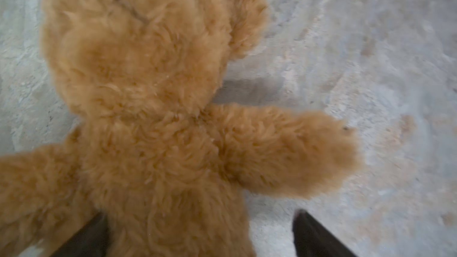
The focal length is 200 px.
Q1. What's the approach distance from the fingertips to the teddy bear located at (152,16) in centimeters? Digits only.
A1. 3.4

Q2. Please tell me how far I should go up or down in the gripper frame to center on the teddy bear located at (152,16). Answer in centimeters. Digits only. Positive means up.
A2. 8.1

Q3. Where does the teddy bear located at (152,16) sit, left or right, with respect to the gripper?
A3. left

